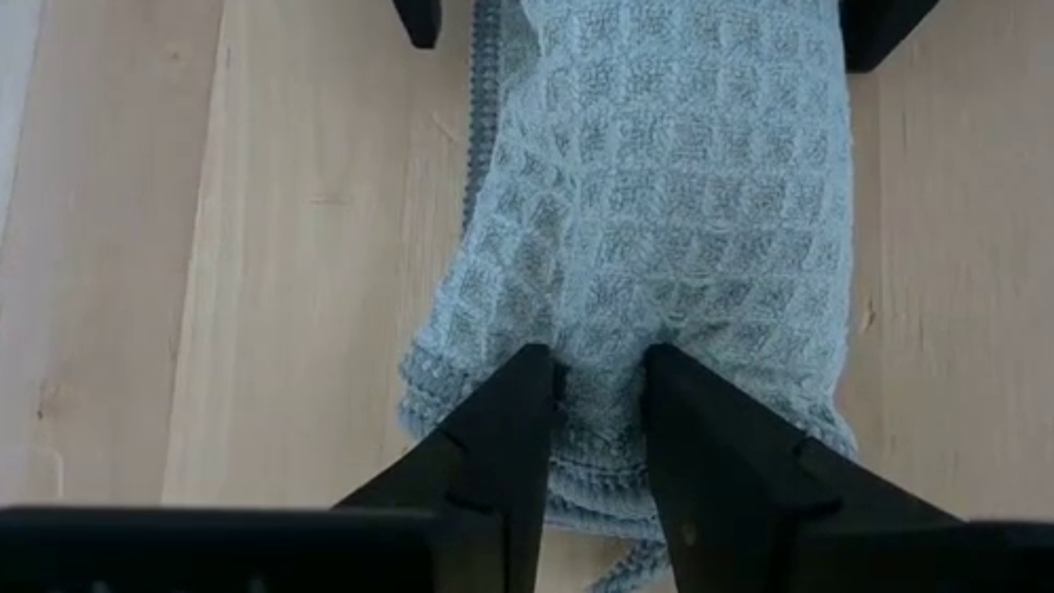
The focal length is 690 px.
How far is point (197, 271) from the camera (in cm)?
14.3
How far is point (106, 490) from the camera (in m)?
0.139
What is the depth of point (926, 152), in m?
0.125
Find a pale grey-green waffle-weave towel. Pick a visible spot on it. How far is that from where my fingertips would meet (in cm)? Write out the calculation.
Where the fingertips would meet: pixel (599, 377), depth ≈ 11.0 cm
Pale grey-green waffle-weave towel: pixel (660, 201), depth ≈ 9.5 cm
Forward = object depth − fingertip depth = 9.5 − 11.0 = -1.5 cm
Right of the fingertips ≈ 0.7 cm
Down from the fingertips ≈ -2.7 cm
Distance = √(forward² + right² + down²) = √((-1.5)² + 0.7² + (-2.7)²) = 3.2 cm
